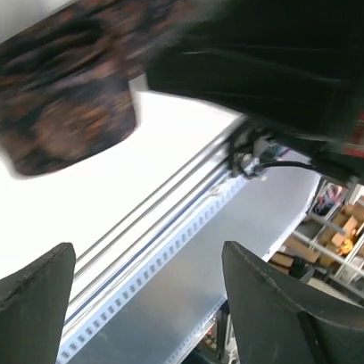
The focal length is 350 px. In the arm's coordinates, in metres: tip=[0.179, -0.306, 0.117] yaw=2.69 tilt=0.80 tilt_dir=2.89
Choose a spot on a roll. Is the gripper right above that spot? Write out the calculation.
Roll: pixel (50, 98)
Spot straight below the gripper: (51, 173)
Offset right in the image ≈ 0.004 m
Offset up in the image ≈ 0.043 m
Image right, in the arm's axes = (cos(yaw), sin(yaw)) = (cos(2.69), sin(2.69)) = (-0.900, 0.436)
Image up, in the arm's axes = (-sin(yaw), cos(yaw)) = (-0.436, -0.900)
Move = offset right × image right + offset up × image up = 0.004 × (-0.900, 0.436) + 0.043 × (-0.436, -0.900) = (-0.022, -0.037) m
Goal = tip + move = (0.179, -0.306) + (-0.022, -0.037) = (0.157, -0.343) m
Length of the move = √((-0.022)² + (-0.037)²) = 0.043 m
Lined up (within 0.02 m)? 0.043 ≥ 0.02, so no
